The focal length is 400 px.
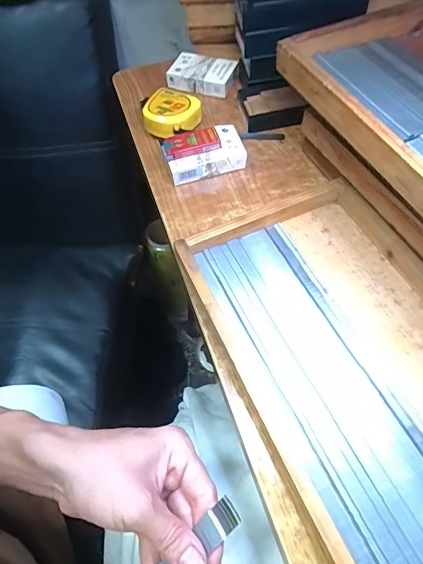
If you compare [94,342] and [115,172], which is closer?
[94,342]

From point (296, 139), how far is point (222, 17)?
0.217 m

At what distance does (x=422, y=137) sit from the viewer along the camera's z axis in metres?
0.328

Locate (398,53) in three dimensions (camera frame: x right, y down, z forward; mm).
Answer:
(186, -227, 398)

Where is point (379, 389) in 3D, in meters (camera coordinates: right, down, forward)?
(0.138, 0.089, 0.330)

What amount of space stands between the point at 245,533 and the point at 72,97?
0.751 meters

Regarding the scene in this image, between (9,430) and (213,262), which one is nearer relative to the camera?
(9,430)

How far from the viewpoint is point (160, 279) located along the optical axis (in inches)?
44.39

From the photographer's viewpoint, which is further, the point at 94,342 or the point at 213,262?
the point at 94,342

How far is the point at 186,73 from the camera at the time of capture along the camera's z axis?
1.833 feet

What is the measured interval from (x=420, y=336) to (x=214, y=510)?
0.225 meters

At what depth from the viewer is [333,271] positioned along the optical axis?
15.42 inches

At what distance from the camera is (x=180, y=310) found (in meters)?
1.178

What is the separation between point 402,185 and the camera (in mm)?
299

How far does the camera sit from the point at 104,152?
82.9 centimetres

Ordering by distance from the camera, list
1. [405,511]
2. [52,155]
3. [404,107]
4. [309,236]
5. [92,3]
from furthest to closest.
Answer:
[52,155]
[92,3]
[309,236]
[404,107]
[405,511]

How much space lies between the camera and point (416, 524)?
10.95 inches

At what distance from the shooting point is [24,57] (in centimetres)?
69.2

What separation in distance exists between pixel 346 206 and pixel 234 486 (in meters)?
0.307

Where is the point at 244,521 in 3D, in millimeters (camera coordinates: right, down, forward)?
(30, 215, 361)

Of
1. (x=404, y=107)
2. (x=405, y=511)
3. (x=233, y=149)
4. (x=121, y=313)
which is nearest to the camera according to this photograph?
(x=405, y=511)

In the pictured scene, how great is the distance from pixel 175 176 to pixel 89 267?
487mm

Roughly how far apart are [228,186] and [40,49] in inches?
19.01
